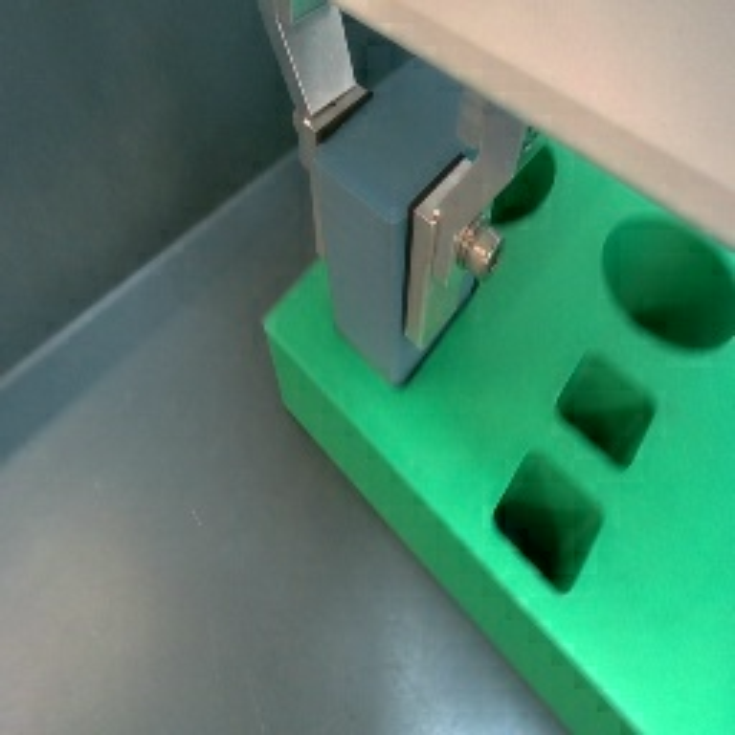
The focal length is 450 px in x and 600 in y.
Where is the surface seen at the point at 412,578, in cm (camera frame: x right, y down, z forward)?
(2.1, 6.4, 18.0)

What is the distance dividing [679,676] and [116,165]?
0.268 m

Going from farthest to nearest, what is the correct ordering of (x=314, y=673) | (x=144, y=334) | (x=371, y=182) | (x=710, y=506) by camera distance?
(x=144, y=334)
(x=314, y=673)
(x=710, y=506)
(x=371, y=182)

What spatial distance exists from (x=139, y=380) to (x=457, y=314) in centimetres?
15.5

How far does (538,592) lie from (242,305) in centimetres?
17.2

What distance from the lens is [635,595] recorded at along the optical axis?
0.130 metres

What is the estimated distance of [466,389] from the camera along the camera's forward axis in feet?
0.521

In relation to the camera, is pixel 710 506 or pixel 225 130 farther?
pixel 225 130

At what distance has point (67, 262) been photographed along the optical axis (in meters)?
0.222

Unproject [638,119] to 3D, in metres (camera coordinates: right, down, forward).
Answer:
(0.038, -0.026, 0.061)

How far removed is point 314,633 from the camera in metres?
0.173

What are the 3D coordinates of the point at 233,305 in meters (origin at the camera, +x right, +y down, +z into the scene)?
(-0.066, -0.024, 0.237)

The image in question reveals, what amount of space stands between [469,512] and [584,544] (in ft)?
0.131

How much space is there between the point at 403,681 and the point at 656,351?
130 mm

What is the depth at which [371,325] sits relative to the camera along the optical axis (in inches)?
5.84

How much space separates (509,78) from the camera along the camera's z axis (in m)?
0.070

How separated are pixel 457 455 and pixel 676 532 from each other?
68 mm

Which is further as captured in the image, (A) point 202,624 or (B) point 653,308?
(B) point 653,308

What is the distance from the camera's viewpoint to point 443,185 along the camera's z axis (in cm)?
11.6

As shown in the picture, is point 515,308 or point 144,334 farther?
point 144,334

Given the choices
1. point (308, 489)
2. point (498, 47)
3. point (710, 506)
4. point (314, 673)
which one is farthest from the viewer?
point (308, 489)

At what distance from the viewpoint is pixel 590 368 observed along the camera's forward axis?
0.548 feet

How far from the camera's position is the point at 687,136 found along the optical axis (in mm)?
58
